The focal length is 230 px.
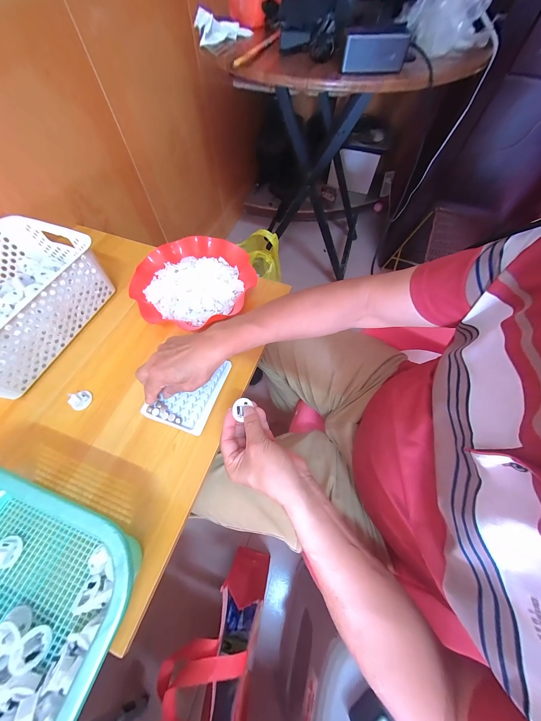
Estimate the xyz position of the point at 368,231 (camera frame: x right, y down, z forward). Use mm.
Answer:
(634, -837, 1517)

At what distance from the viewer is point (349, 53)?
0.47 metres

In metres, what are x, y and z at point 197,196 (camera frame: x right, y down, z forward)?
(-0.338, -0.763, 1.086)

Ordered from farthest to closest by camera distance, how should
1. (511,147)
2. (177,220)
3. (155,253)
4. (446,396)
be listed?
(177,220)
(511,147)
(155,253)
(446,396)

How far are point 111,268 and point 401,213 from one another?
1.16 m

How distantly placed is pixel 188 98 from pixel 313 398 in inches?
44.00

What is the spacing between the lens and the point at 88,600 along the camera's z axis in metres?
0.27

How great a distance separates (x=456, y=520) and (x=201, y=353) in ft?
1.08

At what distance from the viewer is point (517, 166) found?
806 mm

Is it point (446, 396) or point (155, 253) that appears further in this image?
point (155, 253)

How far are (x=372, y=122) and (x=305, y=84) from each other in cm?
112.4

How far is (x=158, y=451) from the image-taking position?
36.5 centimetres

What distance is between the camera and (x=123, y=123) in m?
0.78

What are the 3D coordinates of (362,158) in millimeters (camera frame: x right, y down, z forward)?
(520, -1147, 1321)

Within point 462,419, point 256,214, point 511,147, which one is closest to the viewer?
point 462,419

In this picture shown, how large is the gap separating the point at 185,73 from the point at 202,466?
117.9 centimetres

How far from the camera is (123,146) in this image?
0.65 m

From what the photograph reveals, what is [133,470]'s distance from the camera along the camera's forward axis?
13.80 inches

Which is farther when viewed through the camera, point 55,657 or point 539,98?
point 539,98

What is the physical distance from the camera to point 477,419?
8.90 inches

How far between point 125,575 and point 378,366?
49.2 centimetres

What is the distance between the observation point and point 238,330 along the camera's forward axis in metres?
0.32

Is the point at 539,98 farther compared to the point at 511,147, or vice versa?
the point at 511,147
